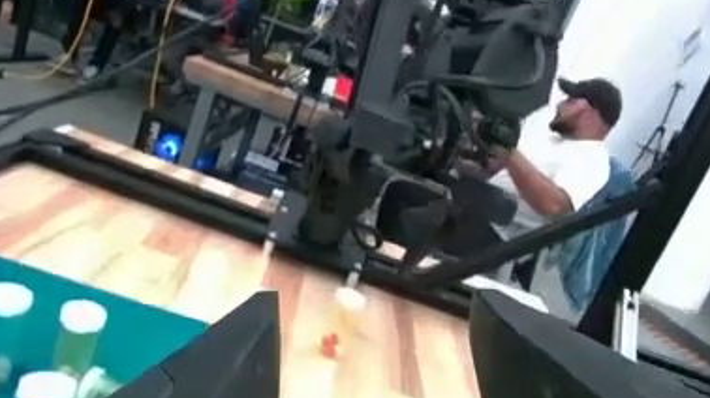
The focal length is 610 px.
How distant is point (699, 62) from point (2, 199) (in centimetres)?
458.8

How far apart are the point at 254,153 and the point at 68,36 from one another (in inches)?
98.88

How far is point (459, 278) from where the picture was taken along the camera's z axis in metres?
0.751

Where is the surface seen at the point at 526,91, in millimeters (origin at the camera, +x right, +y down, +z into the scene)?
(127, -80, 458)

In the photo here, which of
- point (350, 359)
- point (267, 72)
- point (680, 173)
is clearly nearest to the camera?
point (350, 359)

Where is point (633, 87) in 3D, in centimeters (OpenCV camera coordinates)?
(191.0, -76.7, 426.8)

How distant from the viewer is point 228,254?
69.3 centimetres

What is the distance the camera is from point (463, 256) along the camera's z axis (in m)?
0.752

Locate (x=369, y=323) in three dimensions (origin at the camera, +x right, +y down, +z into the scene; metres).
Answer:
(0.014, 0.135, 0.654)

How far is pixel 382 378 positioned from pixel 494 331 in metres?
0.487

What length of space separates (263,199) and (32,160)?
12.38 inches

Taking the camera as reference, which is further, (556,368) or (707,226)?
(707,226)

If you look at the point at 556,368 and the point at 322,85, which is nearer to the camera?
the point at 556,368

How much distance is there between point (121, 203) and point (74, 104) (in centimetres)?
384.3

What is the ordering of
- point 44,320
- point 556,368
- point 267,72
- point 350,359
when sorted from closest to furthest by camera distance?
point 556,368 → point 44,320 → point 350,359 → point 267,72

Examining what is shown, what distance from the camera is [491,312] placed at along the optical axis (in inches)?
3.79

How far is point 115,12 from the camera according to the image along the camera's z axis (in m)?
4.473

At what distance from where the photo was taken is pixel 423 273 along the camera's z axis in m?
0.760

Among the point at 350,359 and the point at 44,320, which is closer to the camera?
the point at 44,320

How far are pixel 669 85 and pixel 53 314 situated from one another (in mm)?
4609

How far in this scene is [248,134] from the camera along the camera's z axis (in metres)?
2.985

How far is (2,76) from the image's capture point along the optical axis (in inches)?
165.44

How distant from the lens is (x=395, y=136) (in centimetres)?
49.1
